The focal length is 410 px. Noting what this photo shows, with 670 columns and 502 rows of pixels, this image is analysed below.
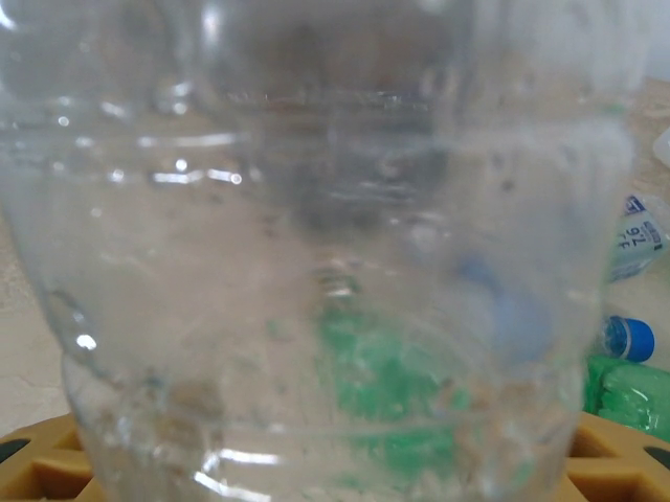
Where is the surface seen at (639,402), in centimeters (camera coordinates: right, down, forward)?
(17.3, 8.7, 23.1)

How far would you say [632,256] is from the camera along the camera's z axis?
0.296 meters

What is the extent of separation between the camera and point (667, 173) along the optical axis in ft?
1.291

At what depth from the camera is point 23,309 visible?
15.34 inches

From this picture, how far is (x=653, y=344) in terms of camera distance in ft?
0.897

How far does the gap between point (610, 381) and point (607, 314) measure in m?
0.097

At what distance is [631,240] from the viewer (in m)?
0.295

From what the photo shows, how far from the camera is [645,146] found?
41.6 centimetres

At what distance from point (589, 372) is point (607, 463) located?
0.246 metres

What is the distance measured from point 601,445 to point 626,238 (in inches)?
11.41

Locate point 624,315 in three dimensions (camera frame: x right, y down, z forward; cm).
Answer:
(22.8, 5.2, 31.9)

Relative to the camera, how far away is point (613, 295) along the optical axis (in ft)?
1.080

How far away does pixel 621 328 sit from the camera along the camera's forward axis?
27.9cm

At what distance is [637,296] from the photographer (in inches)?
12.88

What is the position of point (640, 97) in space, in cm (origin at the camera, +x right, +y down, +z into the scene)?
(34.5, -16.9, 45.9)
